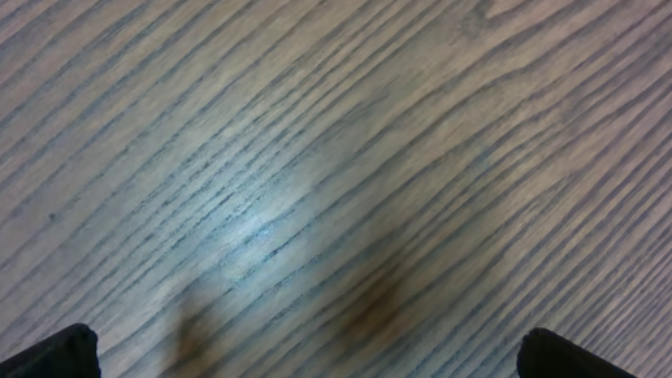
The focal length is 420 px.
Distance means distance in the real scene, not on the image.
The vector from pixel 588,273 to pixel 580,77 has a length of 7.3 centimetres.
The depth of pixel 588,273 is 15.1 centimetres.
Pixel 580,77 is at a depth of 16.3 centimetres.
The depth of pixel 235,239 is 14.8 centimetres.
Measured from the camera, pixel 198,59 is 15.7 centimetres away.
